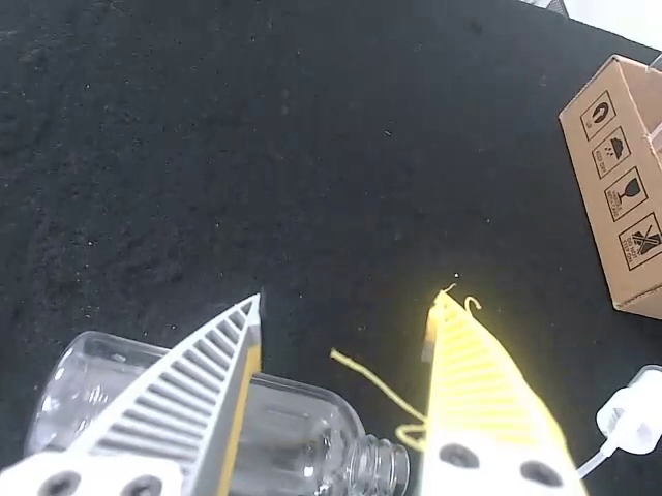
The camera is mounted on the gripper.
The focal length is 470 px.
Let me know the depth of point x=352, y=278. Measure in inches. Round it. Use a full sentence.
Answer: In this image, the depth of point x=352, y=278 is roughly 8 inches.
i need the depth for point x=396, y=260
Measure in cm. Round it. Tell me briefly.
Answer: The depth of point x=396, y=260 is 23 centimetres.
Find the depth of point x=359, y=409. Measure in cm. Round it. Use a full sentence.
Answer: Seen from the camera, point x=359, y=409 lies at a depth of 18 centimetres.
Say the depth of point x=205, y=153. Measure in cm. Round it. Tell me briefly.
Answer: In camera coordinates, point x=205, y=153 has a depth of 24 centimetres.
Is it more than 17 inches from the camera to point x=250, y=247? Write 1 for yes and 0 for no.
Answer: 0
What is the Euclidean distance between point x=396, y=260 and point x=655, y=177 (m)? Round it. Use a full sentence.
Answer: Measured point to point, point x=396, y=260 and point x=655, y=177 are 0.14 metres apart.
